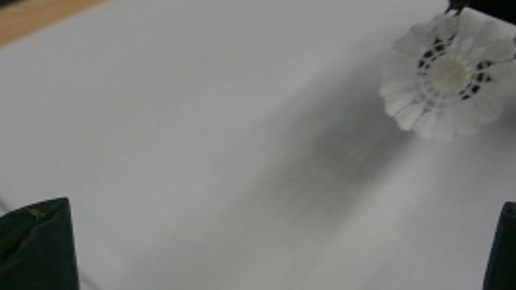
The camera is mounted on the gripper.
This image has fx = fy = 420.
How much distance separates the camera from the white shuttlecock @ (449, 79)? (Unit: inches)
8.8 in
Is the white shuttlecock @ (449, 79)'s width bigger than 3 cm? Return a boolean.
true
